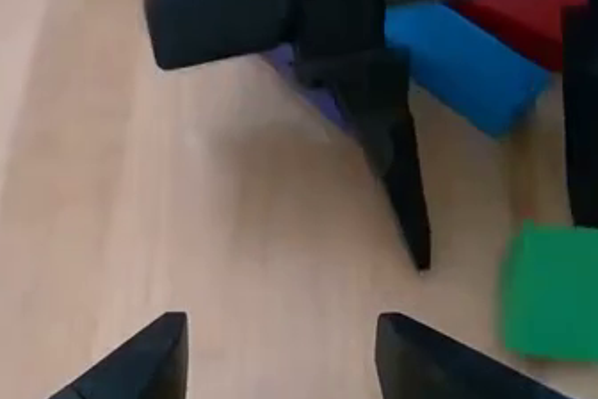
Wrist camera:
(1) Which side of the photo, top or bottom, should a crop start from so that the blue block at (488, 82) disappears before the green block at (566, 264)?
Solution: top
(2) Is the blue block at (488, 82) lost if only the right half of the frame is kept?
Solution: no
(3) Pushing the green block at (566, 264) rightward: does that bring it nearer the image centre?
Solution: no
